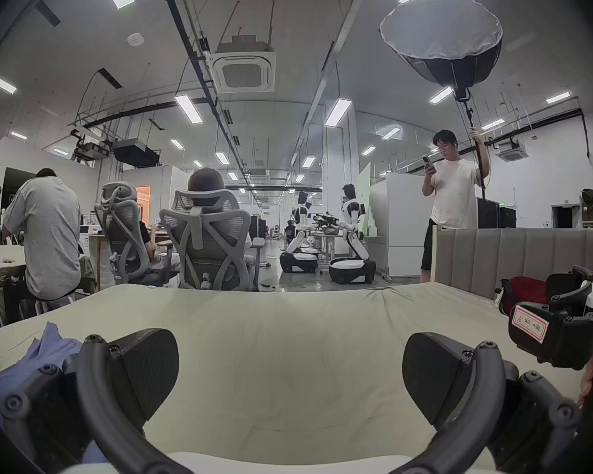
between the point at (139, 103) and the point at (244, 262) which is further from camera
point at (139, 103)
Would you say the point at (206, 128) is behind the point at (421, 169), depth-wise, from the camera's view?
no
What's the depth of the point at (434, 263) in this frame? I need it in feet. Digits only.
3.8
What distance is the point at (212, 374) from the camera at? I need it in feet. Digits only.
1.2
